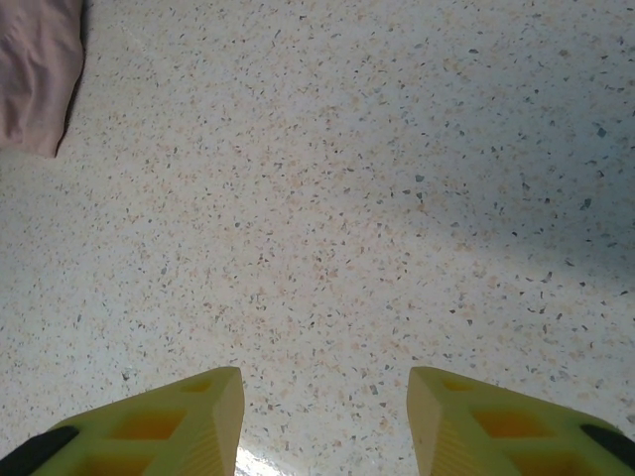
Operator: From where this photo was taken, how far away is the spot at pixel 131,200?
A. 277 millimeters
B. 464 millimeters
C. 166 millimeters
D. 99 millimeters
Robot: A
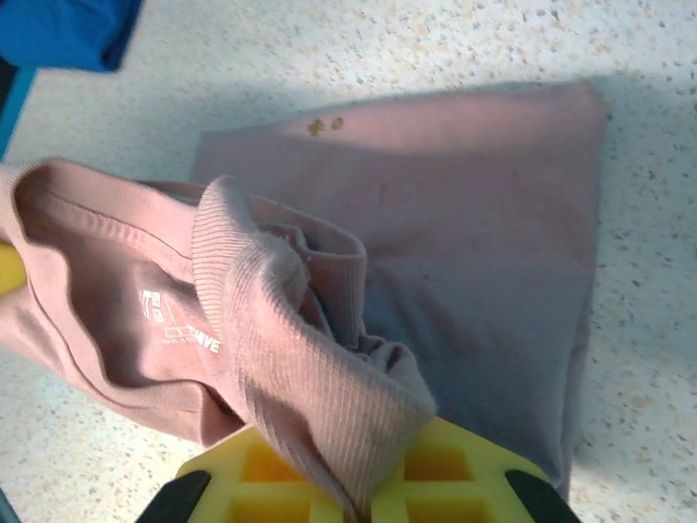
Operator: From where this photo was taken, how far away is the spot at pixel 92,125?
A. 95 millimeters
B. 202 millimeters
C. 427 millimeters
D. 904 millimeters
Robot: C
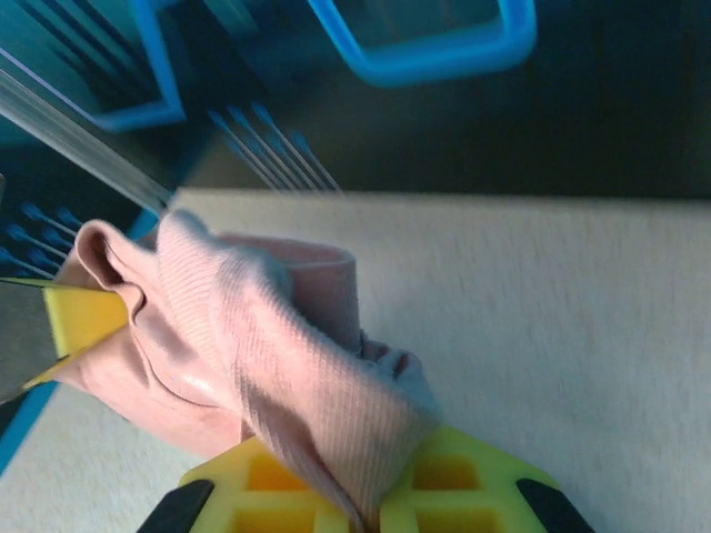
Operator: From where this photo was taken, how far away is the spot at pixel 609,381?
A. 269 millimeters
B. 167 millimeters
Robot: A
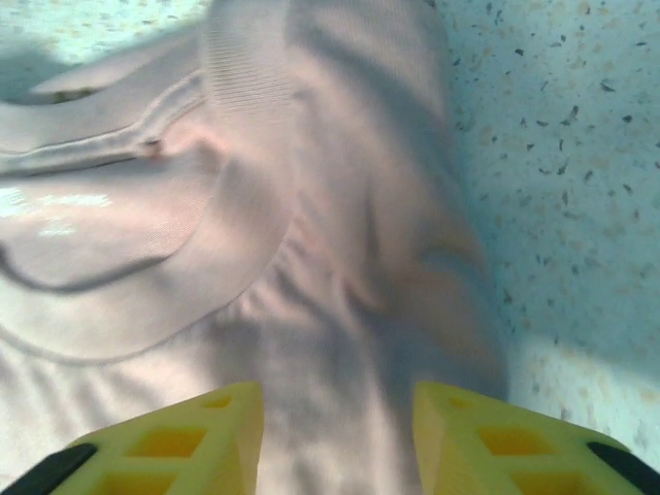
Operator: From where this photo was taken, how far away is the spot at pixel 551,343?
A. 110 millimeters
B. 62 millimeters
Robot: A
